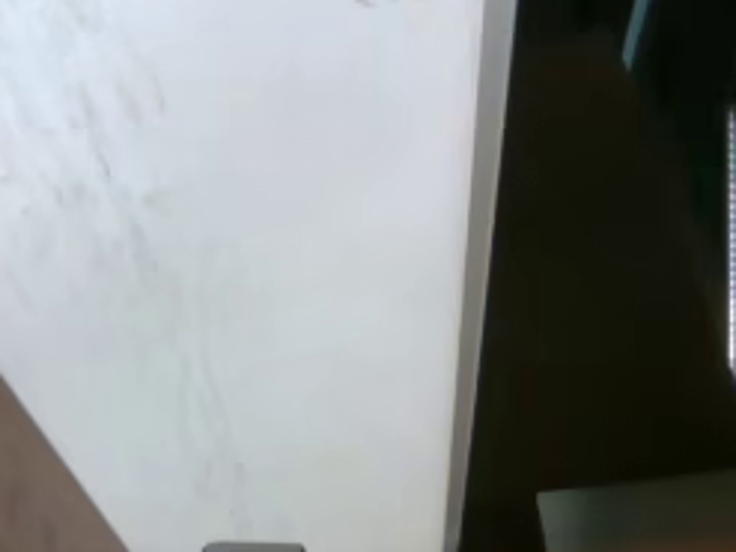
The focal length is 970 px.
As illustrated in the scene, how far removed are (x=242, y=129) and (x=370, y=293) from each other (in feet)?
0.62

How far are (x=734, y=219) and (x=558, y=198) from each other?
2094 mm

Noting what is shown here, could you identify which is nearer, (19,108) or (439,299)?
(19,108)

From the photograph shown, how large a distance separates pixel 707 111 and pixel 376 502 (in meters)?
2.98

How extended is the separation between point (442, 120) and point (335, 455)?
43.4cm

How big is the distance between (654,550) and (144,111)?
907 millimetres

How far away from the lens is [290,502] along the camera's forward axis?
99.7 cm

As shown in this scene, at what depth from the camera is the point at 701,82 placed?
369.0 cm

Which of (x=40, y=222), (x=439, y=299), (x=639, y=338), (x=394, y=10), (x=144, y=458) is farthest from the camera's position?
(x=639, y=338)

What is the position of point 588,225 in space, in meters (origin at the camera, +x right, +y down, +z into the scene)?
(0.350, -0.077, 1.633)

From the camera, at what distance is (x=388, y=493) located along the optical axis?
39.29 inches

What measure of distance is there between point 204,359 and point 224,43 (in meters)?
0.31

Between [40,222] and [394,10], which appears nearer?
[394,10]

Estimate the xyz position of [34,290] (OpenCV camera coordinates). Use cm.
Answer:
(-23.1, 1.0, 65.2)

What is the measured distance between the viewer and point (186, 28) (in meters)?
0.49

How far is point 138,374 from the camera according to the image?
0.76 metres

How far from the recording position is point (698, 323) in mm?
1546

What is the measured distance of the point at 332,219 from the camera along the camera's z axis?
62.5 cm

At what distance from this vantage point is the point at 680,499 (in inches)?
54.82

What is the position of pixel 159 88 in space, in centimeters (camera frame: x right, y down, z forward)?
(-11.2, -9.9, 52.0)

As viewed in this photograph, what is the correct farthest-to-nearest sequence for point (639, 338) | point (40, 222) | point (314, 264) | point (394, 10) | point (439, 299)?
point (639, 338), point (439, 299), point (314, 264), point (40, 222), point (394, 10)

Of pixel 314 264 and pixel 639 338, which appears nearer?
pixel 314 264

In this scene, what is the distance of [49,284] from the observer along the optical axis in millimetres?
647
